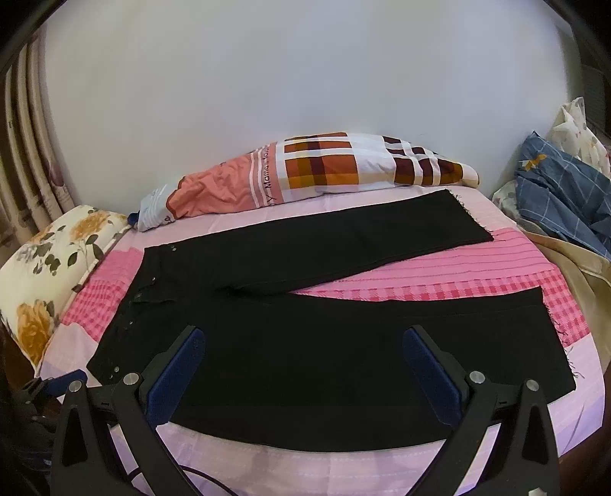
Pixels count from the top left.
Prompt: Give the pixel coordinates of a pink bedspread.
Response: <439, 275>

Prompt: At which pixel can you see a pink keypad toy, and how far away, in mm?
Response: I can't see the pink keypad toy here.

